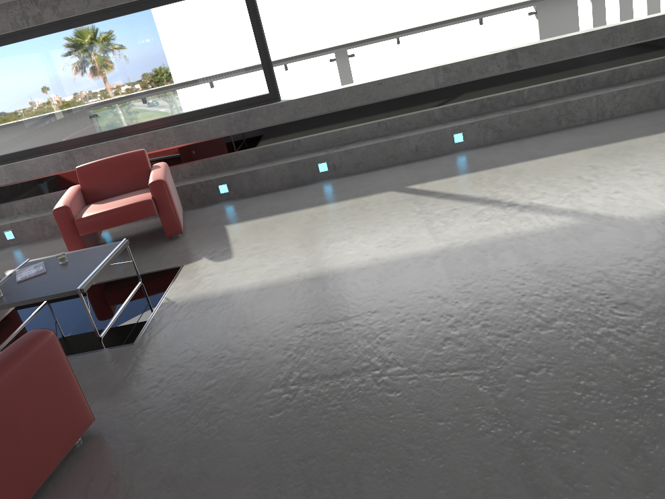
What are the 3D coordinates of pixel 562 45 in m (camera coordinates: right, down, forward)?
(2.71, -2.41, 7.05)

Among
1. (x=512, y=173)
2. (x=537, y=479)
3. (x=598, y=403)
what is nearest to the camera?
(x=537, y=479)

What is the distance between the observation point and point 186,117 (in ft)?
24.9

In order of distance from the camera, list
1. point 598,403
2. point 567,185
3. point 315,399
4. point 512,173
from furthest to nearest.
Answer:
point 512,173 > point 567,185 > point 315,399 > point 598,403

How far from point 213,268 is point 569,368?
3.32 meters

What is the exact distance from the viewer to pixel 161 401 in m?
3.52

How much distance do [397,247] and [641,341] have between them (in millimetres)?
2156

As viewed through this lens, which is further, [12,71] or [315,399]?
[12,71]

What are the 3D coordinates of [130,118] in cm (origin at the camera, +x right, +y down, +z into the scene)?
(-259, -168, 766)

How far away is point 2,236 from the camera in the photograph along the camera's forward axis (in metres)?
7.68

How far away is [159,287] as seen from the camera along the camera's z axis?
522 centimetres

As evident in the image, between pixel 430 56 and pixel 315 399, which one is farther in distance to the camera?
pixel 430 56

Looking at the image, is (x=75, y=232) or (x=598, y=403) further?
(x=75, y=232)

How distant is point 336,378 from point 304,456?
613 millimetres

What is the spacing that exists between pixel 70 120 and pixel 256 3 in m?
2.83

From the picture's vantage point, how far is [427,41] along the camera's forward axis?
937 centimetres

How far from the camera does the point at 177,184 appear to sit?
7523 millimetres

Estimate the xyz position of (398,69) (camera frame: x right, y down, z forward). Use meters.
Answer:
(1.05, -2.87, 9.54)

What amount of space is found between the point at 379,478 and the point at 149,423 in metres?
1.45

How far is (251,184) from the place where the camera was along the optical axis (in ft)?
24.2

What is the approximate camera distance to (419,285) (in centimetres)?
414

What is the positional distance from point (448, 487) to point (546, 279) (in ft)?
6.02

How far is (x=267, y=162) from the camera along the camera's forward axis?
7.50 metres
